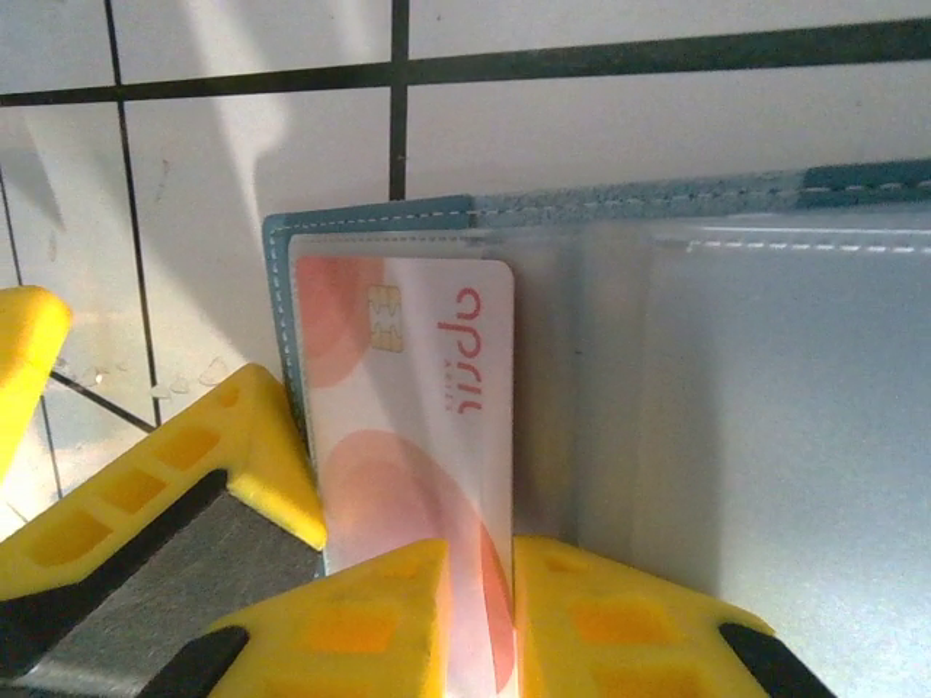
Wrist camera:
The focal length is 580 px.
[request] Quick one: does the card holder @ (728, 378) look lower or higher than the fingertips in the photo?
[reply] In the photo, the card holder @ (728, 378) appears higher than the fingertips.
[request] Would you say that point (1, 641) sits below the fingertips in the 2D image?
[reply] Yes.
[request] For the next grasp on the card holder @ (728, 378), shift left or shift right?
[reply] Easy: right.
